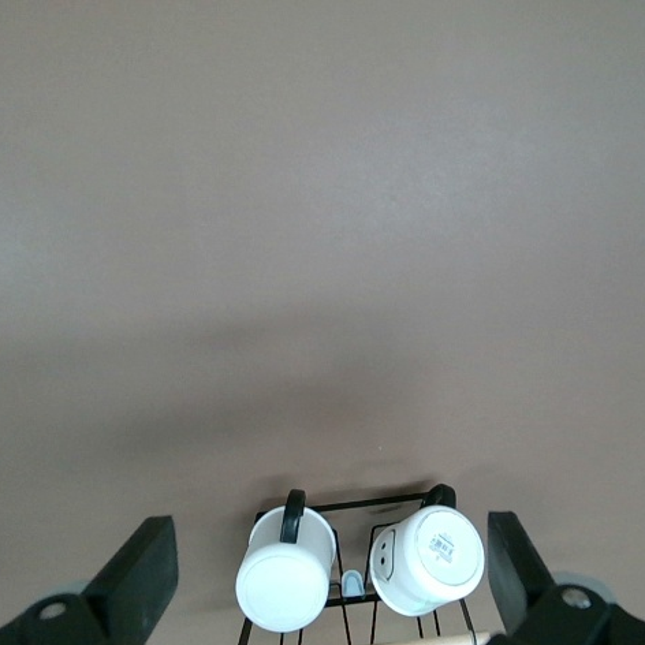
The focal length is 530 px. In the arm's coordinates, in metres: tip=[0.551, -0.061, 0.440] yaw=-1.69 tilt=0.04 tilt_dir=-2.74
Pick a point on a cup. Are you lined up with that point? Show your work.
Cup: at (284, 573)
Spot straight below the gripper: (347, 325)
Offset right in the picture ≈ -0.059 m
Offset up in the picture ≈ -0.205 m
Picture right, in the arm's axes = (cos(yaw), sin(yaw)) = (cos(-1.69), sin(-1.69)) = (-0.119, -0.993)
Picture up, in the arm's axes = (-sin(yaw), cos(yaw)) = (0.993, -0.119)
Move = offset right × picture right + offset up × picture up = -0.059 × (-0.119, -0.993) + (-0.205) × (0.993, -0.119) = (-0.197, 0.083) m
Target = tip + move = (0.551, -0.061) + (-0.197, 0.083) = (0.354, 0.022) m
Length of the move = √((-0.197)² + 0.083²) = 0.214 m
Lined up (within 0.02 m)? 0.214 ≥ 0.02, so no
